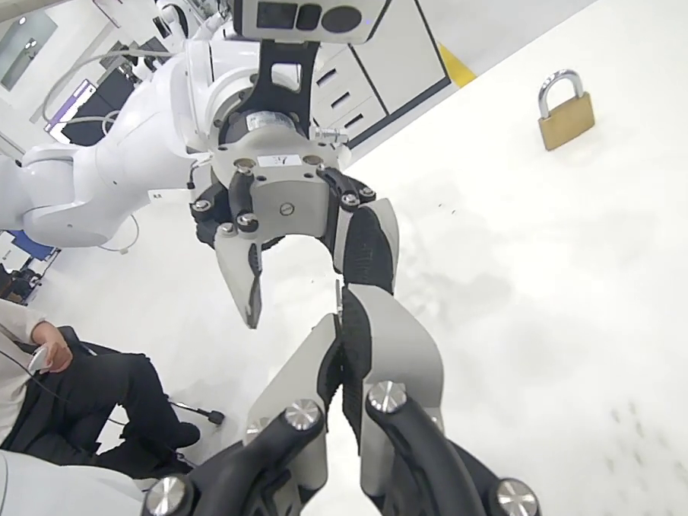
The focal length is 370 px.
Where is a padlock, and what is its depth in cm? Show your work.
Pixel: (572, 118)
Edges: (541, 114), (591, 101)
Size in pixels = √((591 − 541)² + (114 − 101)²) = 52 px
Physical size ≈ 4.2 cm
Distance from the camera = focal length × physical size / size in pixels = 370 × 4.2 / 52 = 29.9 cm
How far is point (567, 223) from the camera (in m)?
0.29
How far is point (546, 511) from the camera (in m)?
0.20
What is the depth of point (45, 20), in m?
4.38
